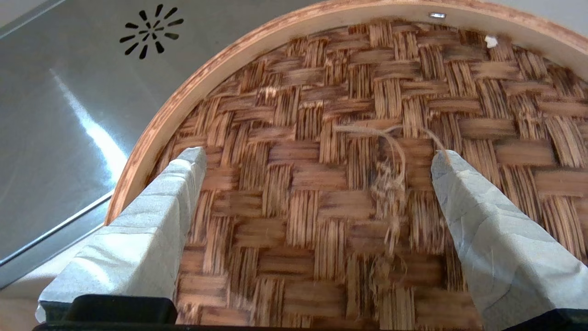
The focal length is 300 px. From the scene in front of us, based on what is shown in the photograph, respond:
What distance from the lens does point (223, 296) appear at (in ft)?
0.41

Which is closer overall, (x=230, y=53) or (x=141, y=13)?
(x=230, y=53)

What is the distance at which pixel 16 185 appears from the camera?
0.911ft

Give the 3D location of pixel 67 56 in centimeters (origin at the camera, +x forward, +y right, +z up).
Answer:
(33.3, -25.8, 12.7)

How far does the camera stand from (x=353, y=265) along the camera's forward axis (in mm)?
118

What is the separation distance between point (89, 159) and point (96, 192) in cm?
3.7

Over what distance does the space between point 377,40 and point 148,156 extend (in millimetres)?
140

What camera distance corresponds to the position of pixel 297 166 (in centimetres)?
14.1

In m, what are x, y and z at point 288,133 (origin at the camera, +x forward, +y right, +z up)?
(0.150, -0.003, 0.018)

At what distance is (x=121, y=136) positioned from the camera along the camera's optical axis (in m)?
0.28

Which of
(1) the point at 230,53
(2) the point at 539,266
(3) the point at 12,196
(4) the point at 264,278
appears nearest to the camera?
(2) the point at 539,266

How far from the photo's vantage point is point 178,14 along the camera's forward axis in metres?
0.32

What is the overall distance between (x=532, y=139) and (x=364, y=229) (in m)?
0.08

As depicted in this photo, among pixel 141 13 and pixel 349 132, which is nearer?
pixel 349 132

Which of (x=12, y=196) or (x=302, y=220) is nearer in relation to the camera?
(x=302, y=220)

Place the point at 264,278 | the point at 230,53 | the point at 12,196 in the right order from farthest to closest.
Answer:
the point at 12,196 → the point at 230,53 → the point at 264,278

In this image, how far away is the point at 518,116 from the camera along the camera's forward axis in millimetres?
130

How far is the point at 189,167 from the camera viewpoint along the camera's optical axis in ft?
0.35

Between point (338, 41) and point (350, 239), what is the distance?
112 mm

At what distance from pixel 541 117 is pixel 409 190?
0.221 ft

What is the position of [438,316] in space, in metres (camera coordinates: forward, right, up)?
(0.106, 0.052, -0.053)

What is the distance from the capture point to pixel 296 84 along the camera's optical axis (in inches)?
6.38

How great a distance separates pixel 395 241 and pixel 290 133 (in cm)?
7.1
